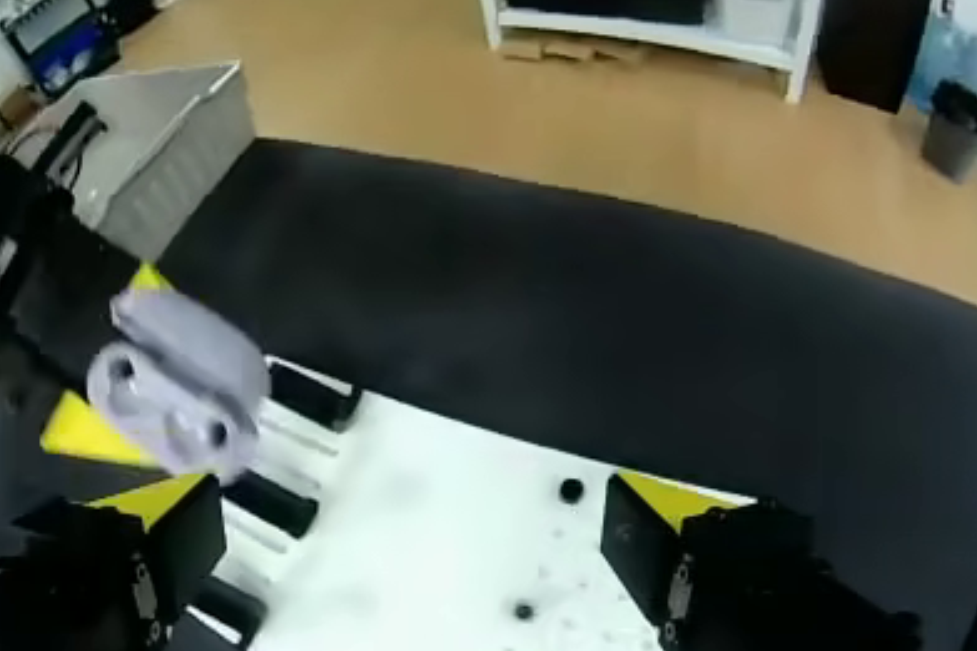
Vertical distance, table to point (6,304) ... 0.17 metres.
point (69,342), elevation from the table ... 0.16 metres.
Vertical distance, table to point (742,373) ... 0.00 metres.
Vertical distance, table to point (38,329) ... 0.16 metres.
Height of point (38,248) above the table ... 0.18 metres.
